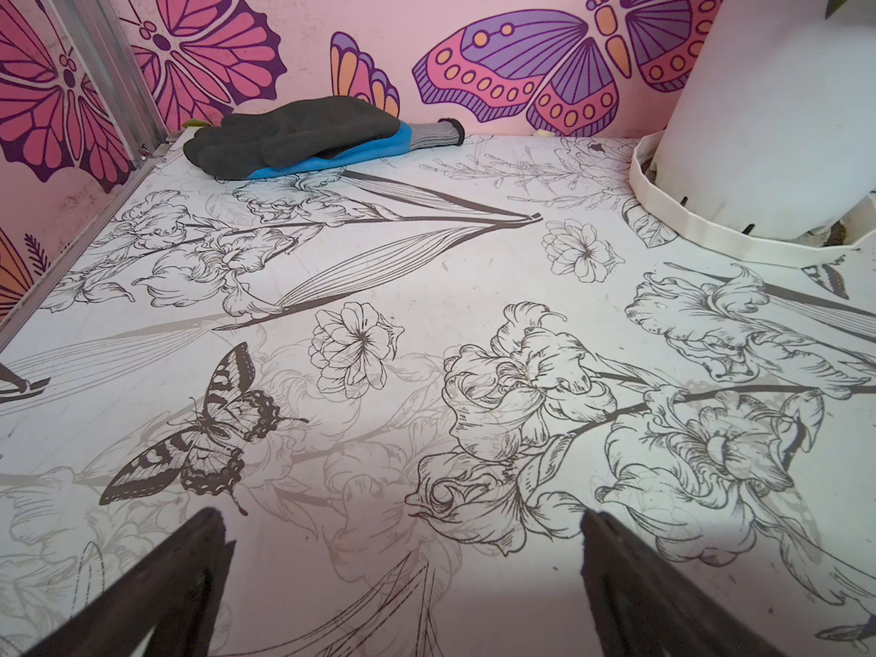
> For the potted plant located at x=785, y=142, what's the left/right correction for the gripper in centimetres?
23.5 cm to the right
> Looking at the wrist camera feed, what's the up/down separation between the potted plant located at x=785, y=142 and the gripper's pointing line in centimetres?
7.8 cm up
> What move in the gripper's own frame would carry the fingertips to the dark glove located at x=295, y=133 in centimetres?
9.6 cm to the left / 8.0 cm up / 29.4 cm forward
> How far in the gripper's pointing direction does the potted plant located at x=785, y=142 lie beyond the fingertips in centimetres?
18.8 cm
